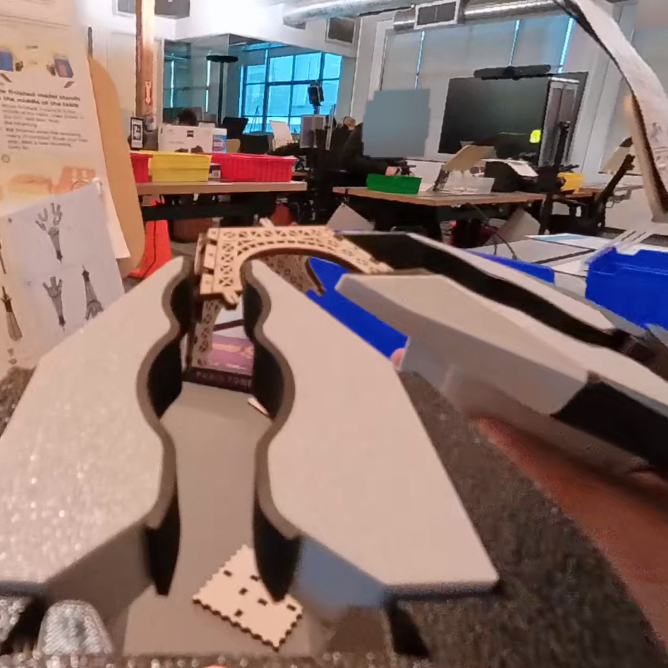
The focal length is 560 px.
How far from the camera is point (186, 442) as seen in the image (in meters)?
0.39

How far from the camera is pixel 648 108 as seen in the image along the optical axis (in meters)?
1.14

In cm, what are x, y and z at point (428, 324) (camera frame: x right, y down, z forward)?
(2.2, -0.2, 15.6)

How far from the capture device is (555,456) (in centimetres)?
18.0

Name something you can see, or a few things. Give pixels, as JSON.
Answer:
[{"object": "lattice leg", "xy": [206, 324]}]

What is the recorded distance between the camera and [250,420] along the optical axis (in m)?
0.44

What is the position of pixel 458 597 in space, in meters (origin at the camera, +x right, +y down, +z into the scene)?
(0.013, 0.030, 0.068)

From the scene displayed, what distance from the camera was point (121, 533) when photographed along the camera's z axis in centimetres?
6.5

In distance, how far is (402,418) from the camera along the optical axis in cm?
9.1

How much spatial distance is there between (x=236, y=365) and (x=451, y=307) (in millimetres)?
365

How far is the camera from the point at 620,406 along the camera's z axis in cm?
15.4

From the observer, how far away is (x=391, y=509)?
0.08 m
